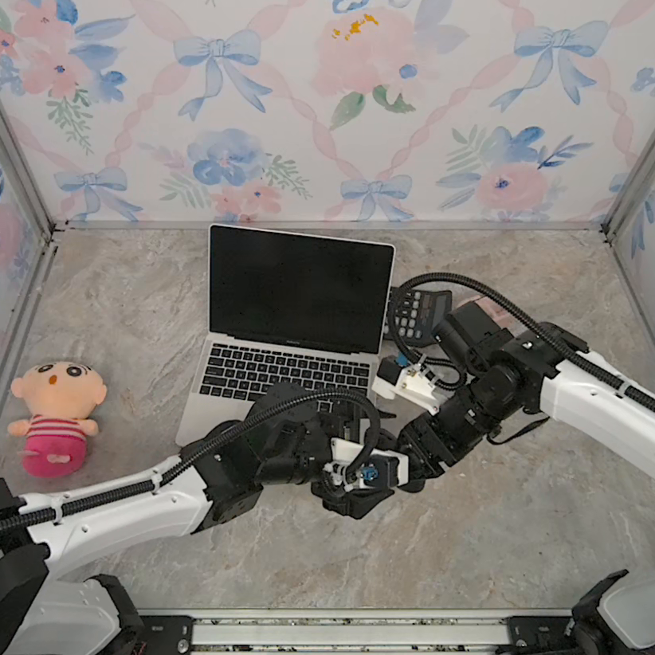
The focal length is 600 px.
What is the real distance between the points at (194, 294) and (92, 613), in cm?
59.7
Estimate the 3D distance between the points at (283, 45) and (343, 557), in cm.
78.7
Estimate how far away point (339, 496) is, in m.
0.680
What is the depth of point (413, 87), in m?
1.021
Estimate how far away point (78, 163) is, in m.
1.146
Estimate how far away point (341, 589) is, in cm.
80.3
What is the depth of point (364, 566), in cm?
81.9
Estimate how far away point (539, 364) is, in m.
0.570
